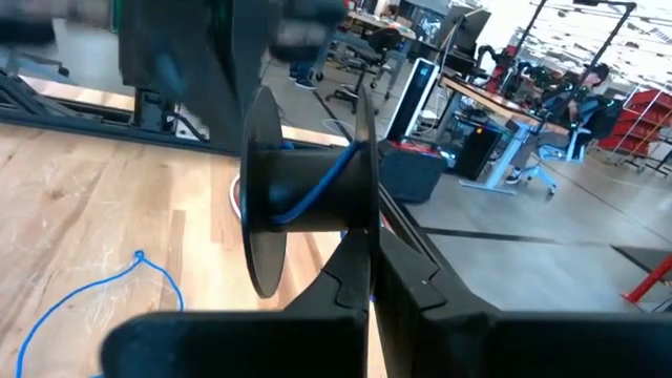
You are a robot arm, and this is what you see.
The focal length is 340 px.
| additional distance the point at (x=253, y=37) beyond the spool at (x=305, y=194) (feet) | 0.2 |
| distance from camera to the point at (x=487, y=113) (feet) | 10.9 |
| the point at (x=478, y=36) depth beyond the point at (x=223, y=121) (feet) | 11.1 |
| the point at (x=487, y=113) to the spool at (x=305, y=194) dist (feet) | 11.9 |
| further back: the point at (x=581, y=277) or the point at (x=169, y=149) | point at (x=581, y=277) |
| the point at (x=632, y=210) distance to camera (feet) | 12.7 |
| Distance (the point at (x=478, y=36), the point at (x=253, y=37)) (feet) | 13.1 |
